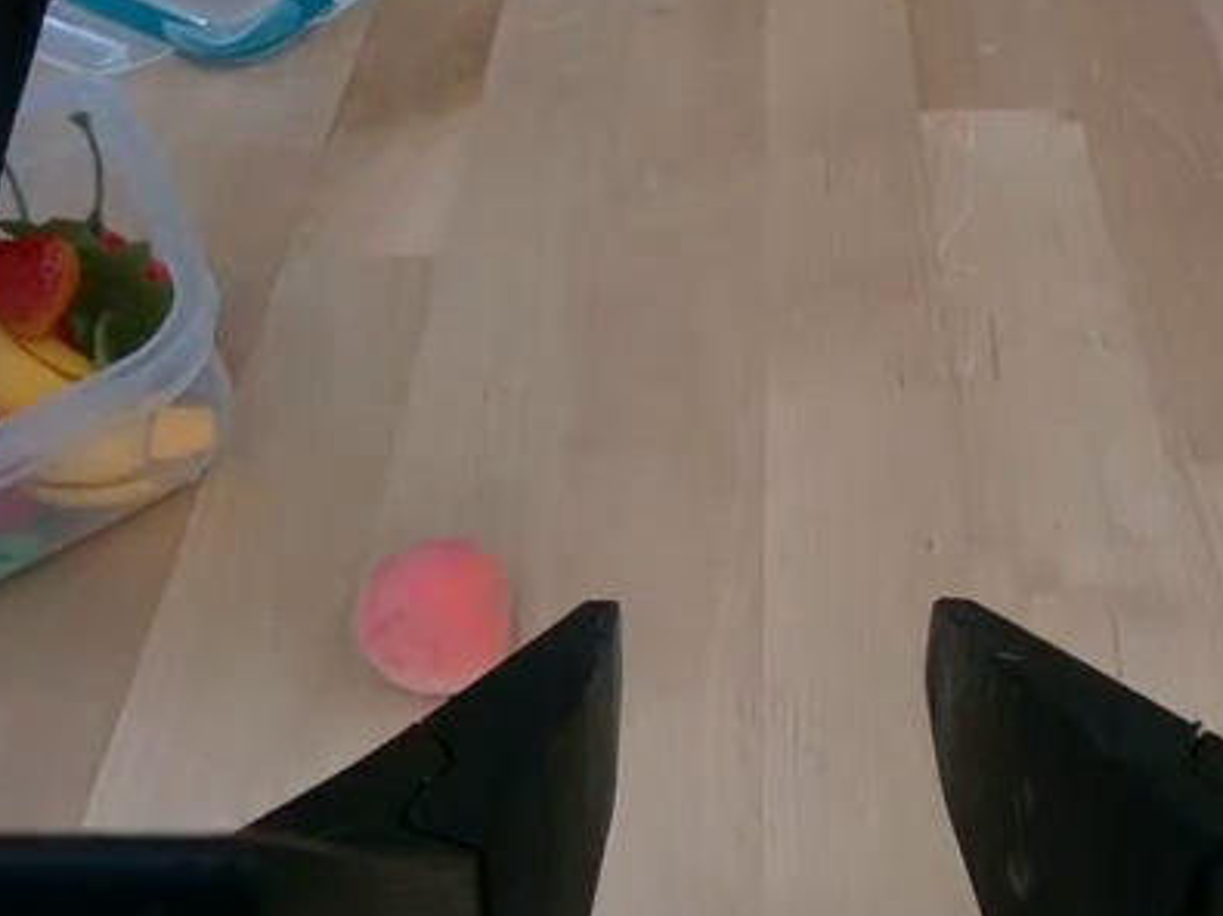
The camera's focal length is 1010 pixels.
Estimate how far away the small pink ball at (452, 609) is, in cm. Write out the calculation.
Actual size ≈ 3.4 cm
Opposite edges: (362, 655), (509, 582)
Size in the image = √((509 - 362)² + (655 - 582)²) = 164 px
Distance from the camera = focal length · actual size / size in the image = 1010 · 3.4 / 164 = 20.9 cm
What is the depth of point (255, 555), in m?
0.238
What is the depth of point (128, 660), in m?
0.224
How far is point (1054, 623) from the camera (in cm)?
21.5
